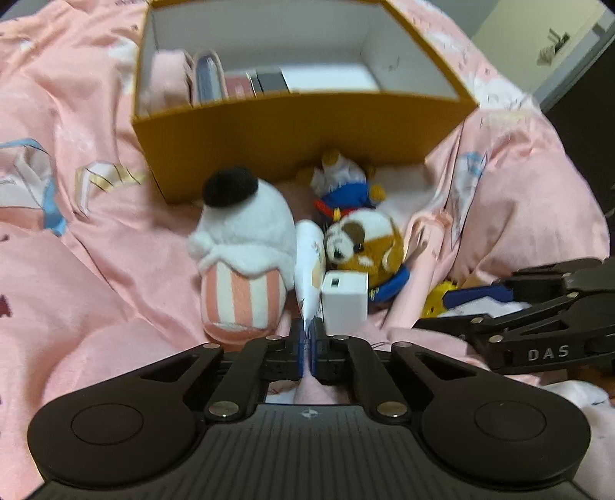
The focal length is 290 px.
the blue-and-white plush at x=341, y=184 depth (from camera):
240 mm
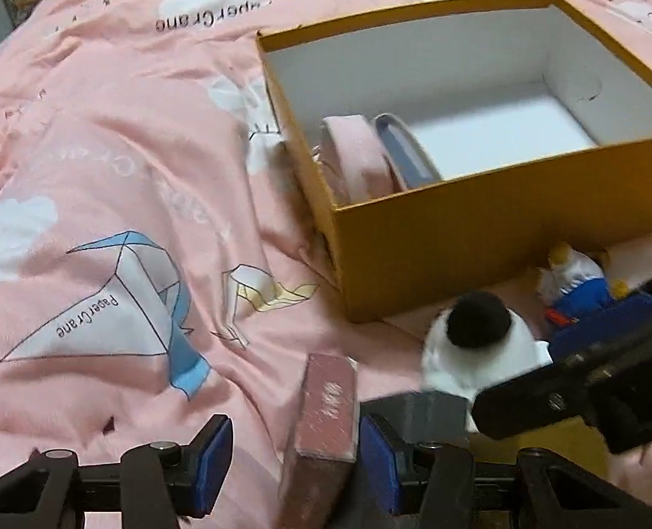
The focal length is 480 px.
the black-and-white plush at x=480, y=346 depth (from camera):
230 mm
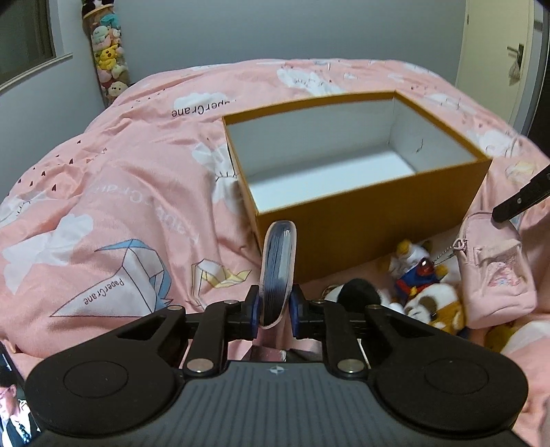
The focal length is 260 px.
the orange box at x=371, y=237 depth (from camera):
247 mm
